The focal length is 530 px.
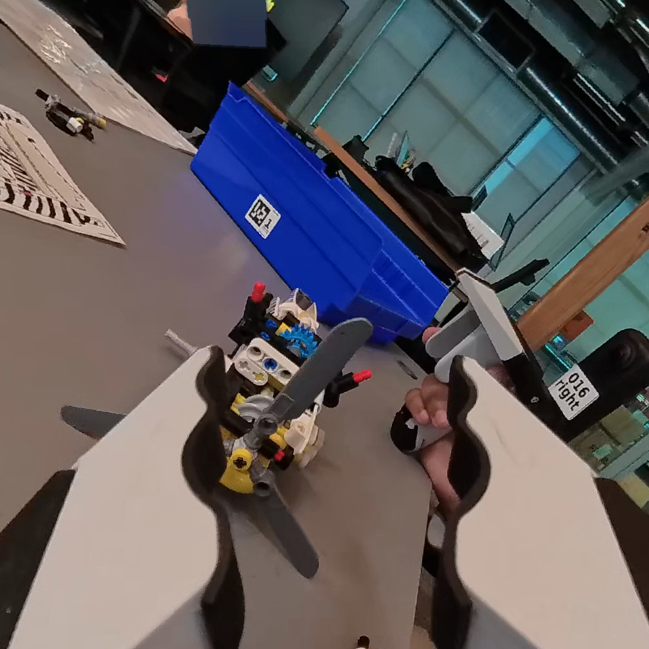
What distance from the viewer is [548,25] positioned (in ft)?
16.626

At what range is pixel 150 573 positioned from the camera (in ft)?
0.228

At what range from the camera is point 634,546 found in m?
0.071

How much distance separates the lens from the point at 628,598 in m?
0.063

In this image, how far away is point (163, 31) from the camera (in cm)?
261.5

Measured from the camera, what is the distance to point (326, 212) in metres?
0.544

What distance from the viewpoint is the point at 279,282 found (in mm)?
556

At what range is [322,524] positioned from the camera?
0.255m

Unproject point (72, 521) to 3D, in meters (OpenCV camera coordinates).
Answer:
(-0.038, 0.031, 0.079)

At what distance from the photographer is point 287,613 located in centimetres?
18.9
